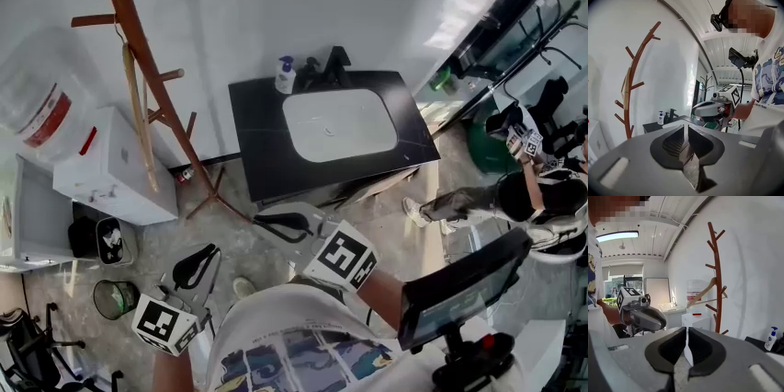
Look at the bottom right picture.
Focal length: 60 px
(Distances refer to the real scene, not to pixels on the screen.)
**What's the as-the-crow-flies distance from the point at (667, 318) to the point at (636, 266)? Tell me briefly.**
Best guess: 3.22 meters.

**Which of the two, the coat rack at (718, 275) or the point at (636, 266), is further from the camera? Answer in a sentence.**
It would be the point at (636, 266).

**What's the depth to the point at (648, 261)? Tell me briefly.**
Somewhere near 2.76 meters.

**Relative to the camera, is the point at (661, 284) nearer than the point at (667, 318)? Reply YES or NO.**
NO

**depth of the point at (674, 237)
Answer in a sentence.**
I'd say 1.55 meters.

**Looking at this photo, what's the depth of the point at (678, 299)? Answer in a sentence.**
I'd estimate 1.79 meters.

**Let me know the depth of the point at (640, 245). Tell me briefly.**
1.83 meters or so.

